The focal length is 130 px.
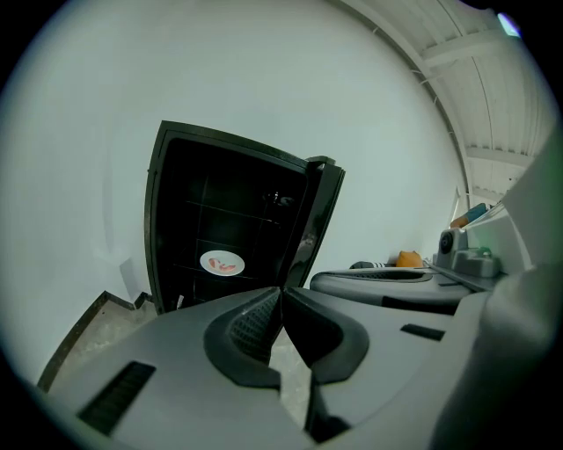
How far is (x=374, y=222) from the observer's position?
865 mm

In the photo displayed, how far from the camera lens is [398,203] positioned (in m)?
0.878

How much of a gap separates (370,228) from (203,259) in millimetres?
1043

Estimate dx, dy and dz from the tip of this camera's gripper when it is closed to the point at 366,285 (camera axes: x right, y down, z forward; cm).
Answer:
(4.2, -1.7, -4.3)

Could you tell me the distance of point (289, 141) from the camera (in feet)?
1.916

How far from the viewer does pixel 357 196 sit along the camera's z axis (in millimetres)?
765

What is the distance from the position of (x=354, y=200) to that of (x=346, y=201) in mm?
71

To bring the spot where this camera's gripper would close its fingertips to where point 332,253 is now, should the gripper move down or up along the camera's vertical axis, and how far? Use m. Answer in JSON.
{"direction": "down", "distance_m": 0.146}

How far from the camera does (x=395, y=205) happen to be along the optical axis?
0.874 m

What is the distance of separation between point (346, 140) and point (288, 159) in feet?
1.992

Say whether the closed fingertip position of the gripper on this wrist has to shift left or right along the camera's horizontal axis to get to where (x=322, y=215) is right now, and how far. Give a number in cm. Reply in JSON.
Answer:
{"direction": "right", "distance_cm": 8.1}

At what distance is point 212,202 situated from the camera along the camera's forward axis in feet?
1.793

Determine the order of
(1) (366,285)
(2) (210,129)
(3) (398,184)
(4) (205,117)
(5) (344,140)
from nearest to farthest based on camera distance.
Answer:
(1) (366,285) → (2) (210,129) → (4) (205,117) → (5) (344,140) → (3) (398,184)

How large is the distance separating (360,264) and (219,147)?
3.699 feet

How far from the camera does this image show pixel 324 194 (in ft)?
0.893

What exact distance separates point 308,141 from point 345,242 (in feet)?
2.198

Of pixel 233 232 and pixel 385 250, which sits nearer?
pixel 233 232

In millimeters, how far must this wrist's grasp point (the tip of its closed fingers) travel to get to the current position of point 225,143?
280

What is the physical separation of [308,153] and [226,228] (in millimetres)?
550

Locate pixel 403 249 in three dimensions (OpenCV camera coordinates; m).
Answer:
(1.264, 0.259, 1.083)

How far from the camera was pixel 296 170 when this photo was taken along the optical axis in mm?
289

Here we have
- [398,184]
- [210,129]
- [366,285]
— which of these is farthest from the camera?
[398,184]

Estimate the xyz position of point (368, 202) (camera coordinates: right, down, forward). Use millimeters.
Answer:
(584, -147, 798)

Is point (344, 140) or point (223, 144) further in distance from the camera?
point (344, 140)

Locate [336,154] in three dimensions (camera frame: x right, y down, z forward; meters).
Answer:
(0.304, -0.389, 0.655)

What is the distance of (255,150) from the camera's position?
0.255 m
